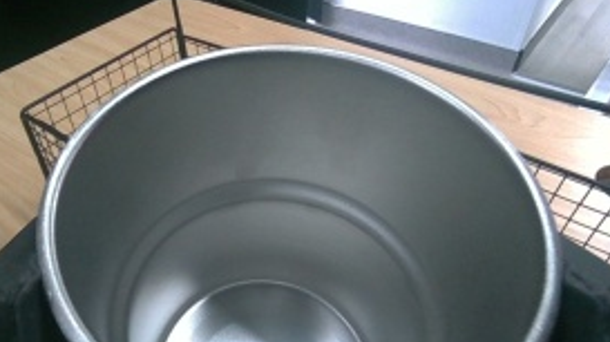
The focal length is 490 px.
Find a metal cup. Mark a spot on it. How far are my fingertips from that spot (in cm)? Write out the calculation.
Where the fingertips would meet: at (274, 229), depth ≈ 11.2 cm
Metal cup: at (300, 251), depth ≈ 12.8 cm
Ahead = object depth − fingertip depth = 12.8 − 11.2 = 1.6 cm
Right of the fingertips ≈ 0.8 cm
Down from the fingertips ≈ 0.7 cm
Distance = √(ahead² + right² + down²) = √(1.6² + 0.8² + 0.7²) = 1.9 cm
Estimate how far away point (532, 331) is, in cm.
6.2
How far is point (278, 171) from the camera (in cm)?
11.6
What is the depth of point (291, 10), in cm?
146.1
